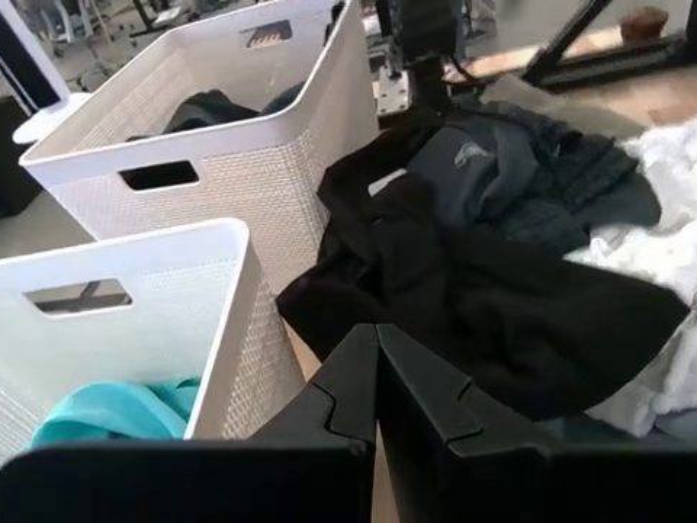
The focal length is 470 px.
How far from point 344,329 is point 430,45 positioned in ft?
1.743

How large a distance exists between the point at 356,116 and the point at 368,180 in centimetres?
19.2

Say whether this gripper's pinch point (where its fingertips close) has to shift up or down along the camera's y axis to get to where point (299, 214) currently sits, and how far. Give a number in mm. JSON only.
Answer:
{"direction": "up", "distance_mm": 64}

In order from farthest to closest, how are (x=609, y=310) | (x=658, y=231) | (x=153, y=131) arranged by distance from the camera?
1. (x=153, y=131)
2. (x=658, y=231)
3. (x=609, y=310)

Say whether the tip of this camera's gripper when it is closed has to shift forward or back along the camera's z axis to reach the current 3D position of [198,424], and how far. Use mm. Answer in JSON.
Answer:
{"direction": "forward", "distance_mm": 66}

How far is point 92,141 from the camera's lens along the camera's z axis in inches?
21.07

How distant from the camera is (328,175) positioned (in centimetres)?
42.7

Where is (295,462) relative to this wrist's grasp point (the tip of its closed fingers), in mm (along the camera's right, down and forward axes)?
(-11, -5, -76)

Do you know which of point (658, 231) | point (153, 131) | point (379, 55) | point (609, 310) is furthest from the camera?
point (379, 55)

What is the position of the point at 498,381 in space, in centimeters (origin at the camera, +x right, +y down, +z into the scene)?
(7.6, 6.1, 24.0)

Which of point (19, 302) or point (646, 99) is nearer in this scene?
point (19, 302)

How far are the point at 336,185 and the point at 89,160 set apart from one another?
9.05 inches

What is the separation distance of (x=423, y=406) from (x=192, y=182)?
423 mm

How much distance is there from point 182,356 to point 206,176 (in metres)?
0.165

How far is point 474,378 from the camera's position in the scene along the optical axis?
24.3 centimetres

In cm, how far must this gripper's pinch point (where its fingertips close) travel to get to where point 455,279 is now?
20.2

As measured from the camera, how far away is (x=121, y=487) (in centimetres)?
3.3

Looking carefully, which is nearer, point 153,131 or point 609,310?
point 609,310

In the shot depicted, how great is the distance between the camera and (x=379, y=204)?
0.368m

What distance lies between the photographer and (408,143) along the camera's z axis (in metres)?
0.440

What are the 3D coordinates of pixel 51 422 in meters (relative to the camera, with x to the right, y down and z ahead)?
(-0.177, 0.095, 0.272)

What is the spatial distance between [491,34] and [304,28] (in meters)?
2.721

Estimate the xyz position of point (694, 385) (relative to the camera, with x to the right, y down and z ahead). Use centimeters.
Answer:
(17.9, 6.4, 24.4)

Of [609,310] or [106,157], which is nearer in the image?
[609,310]

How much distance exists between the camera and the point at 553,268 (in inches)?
11.24

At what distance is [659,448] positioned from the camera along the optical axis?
0.035 m

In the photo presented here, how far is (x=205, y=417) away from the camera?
182 mm
